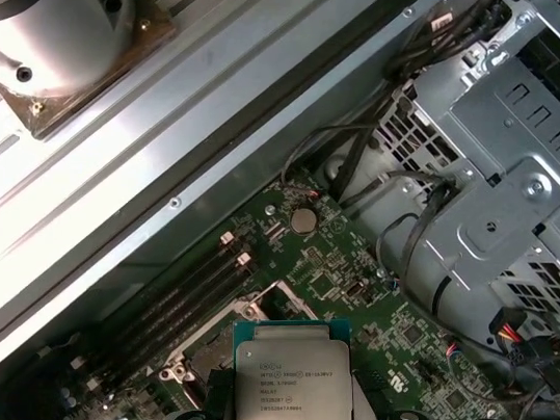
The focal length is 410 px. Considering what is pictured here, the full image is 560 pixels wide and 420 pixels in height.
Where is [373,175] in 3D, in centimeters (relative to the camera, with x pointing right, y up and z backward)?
(7.9, 2.9, -35.1)

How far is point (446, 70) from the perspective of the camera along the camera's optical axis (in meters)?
0.258

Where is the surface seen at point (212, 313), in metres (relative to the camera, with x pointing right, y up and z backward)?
(-0.053, -0.081, -0.319)

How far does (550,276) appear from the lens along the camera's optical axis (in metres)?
0.267

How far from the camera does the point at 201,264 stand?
0.323 meters

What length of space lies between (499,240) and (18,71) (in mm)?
369

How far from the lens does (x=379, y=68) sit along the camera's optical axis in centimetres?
27.3

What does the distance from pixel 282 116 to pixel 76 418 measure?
0.287 m

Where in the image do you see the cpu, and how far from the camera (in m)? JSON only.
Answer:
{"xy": [292, 400], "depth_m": 0.145}

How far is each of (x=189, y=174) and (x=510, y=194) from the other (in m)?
0.191

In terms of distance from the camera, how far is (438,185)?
0.893 ft

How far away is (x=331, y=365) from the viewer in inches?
5.78

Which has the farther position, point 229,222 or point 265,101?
point 229,222

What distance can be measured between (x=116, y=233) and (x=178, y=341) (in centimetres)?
16.5

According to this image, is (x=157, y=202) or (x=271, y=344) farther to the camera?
(x=157, y=202)

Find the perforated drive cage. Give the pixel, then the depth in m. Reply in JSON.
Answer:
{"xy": [518, 168], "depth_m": 0.252}

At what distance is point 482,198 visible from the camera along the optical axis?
0.250 meters

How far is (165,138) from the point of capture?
1.134 feet

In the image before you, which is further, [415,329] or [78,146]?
[78,146]
